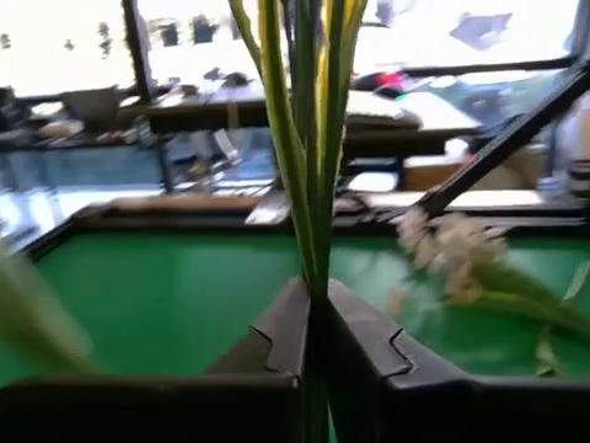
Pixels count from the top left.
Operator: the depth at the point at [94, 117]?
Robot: 85.9 inches
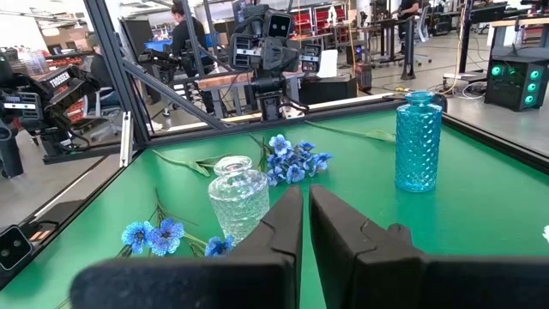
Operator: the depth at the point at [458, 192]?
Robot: 14.9 inches
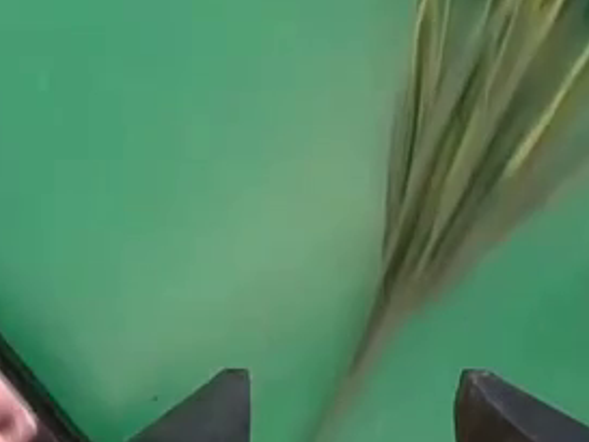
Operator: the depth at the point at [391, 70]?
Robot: 10.4 inches
